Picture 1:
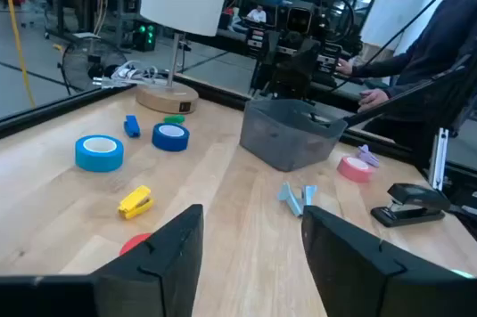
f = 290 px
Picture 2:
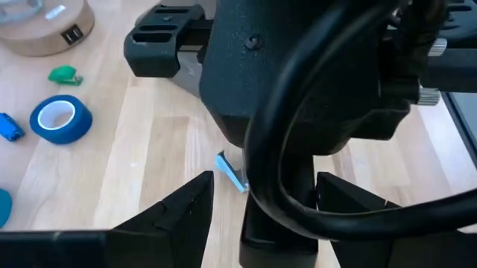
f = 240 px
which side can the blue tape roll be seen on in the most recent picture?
left
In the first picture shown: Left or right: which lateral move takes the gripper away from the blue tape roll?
right
